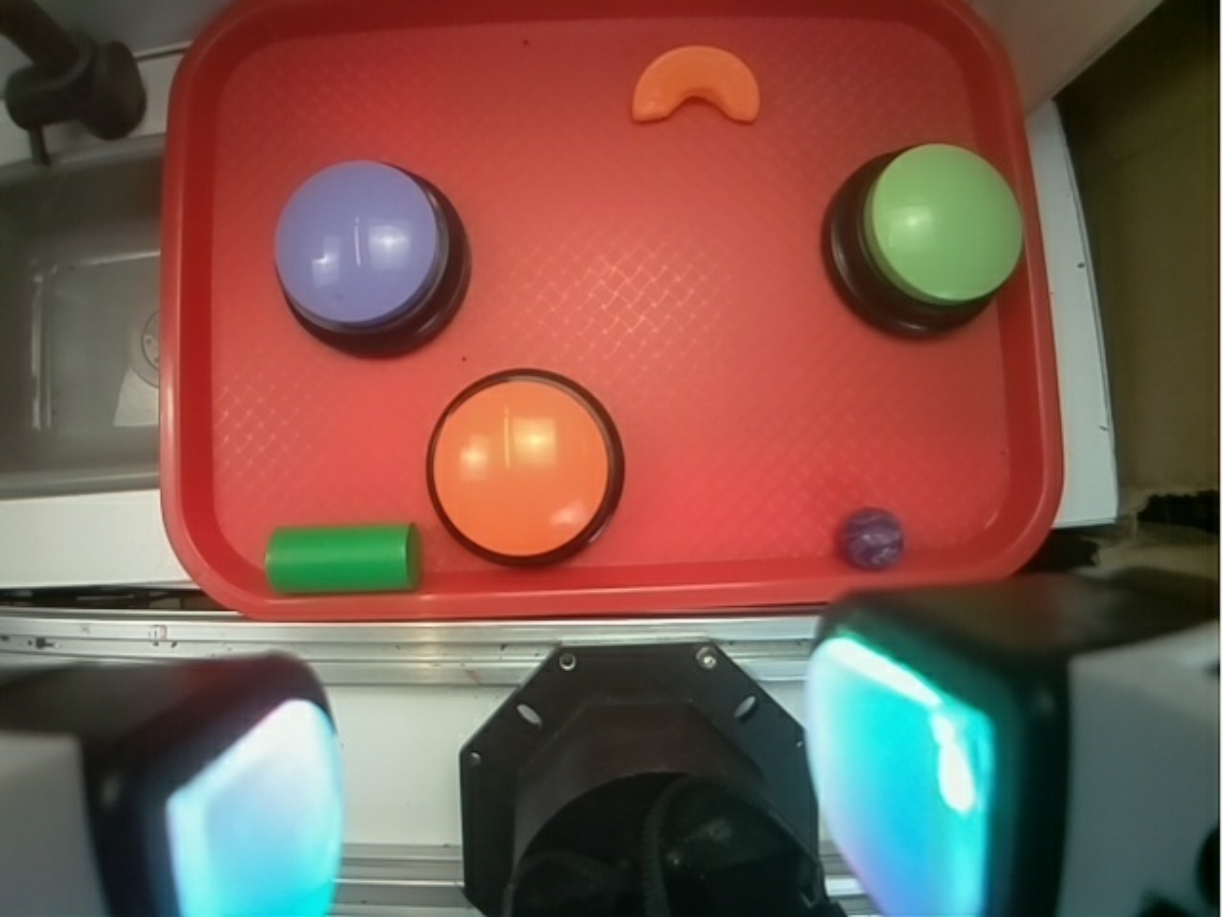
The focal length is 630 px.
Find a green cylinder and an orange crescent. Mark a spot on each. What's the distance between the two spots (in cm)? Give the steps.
Green cylinder: pixel (344, 556), depth ~ 26.7 cm
Orange crescent: pixel (697, 86), depth ~ 28.9 cm
Gap across the image ~ 26.8 cm
Depth gap = 28.9 - 26.7 = 2.2 cm
Straight-line distance = sqrt(gap across the image**2 + depth gap**2) = sqrt(26.8**2 + 2.2**2) = 26.9 cm
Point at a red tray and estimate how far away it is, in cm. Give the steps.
Location: (726, 287)
Edge pixels: (163, 310), (1049, 310)
Size in pixels = 1049 - 163 = 886 px
Physical size ~ 41.1 cm
Depth = focal length * physical size / size in pixels = 630 * 41.1 / 886 = 29.2 cm
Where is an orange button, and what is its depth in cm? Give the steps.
Location: (520, 465)
Edge pixels: (428, 467), (621, 467)
Size in pixels = 621 - 428 = 193 px
Physical size ~ 8.1 cm
Depth = focal length * physical size / size in pixels = 630 * 8.1 / 193 = 26.4 cm
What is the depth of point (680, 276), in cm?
29.3
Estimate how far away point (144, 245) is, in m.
0.30
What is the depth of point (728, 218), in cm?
29.4
